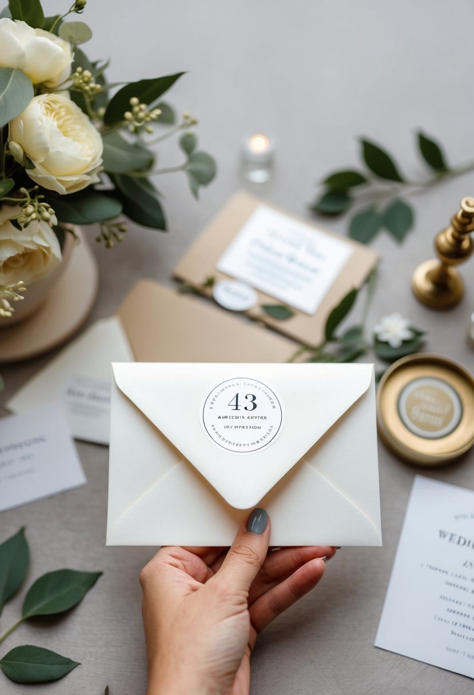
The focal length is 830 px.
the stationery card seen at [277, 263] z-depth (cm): 80.9
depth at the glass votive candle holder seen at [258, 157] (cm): 82.8
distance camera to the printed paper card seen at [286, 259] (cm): 80.9
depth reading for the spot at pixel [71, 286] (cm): 77.5
